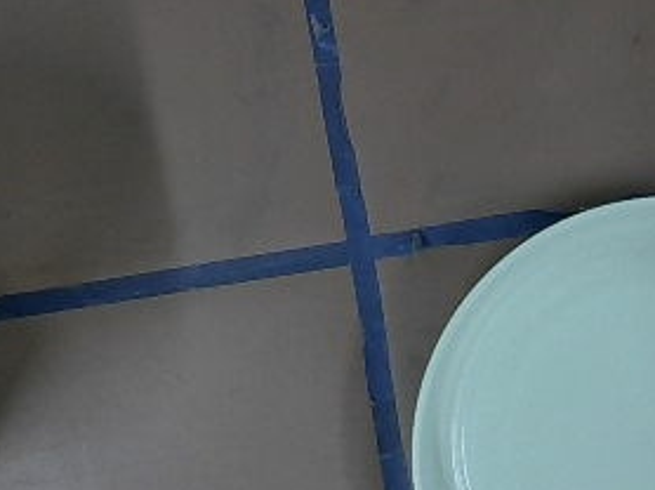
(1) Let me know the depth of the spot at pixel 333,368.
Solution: From the viewpoint of this photo, the spot at pixel 333,368 is 45.8 centimeters away.
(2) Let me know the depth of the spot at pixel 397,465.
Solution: From the viewpoint of this photo, the spot at pixel 397,465 is 46.1 centimeters away.
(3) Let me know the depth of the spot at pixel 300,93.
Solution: From the viewpoint of this photo, the spot at pixel 300,93 is 44.6 centimeters away.
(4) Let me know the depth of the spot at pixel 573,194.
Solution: From the viewpoint of this photo, the spot at pixel 573,194 is 44.7 centimeters away.
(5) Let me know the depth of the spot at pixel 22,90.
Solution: From the viewpoint of this photo, the spot at pixel 22,90 is 45.0 centimeters away.
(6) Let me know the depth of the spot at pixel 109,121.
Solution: From the viewpoint of this photo, the spot at pixel 109,121 is 45.0 centimeters away.
